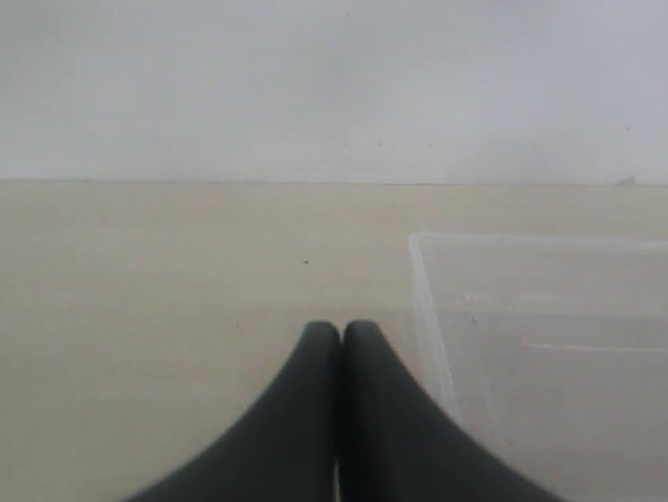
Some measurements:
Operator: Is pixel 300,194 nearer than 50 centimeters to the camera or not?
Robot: nope
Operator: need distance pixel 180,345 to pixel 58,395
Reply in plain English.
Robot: Somewhere around 8.0 centimeters.
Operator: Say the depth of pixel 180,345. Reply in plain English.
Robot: Roughly 45.3 centimeters from the viewpoint.
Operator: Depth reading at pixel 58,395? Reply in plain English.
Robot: Depth: 41.1 centimeters.
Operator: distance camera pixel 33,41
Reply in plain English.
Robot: Approximately 59.7 centimeters.
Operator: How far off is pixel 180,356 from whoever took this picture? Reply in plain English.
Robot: 44.2 centimeters, roughly.
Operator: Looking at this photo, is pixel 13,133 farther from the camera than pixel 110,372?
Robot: yep
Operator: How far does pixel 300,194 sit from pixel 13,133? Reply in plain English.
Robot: About 28.7 centimeters apart.
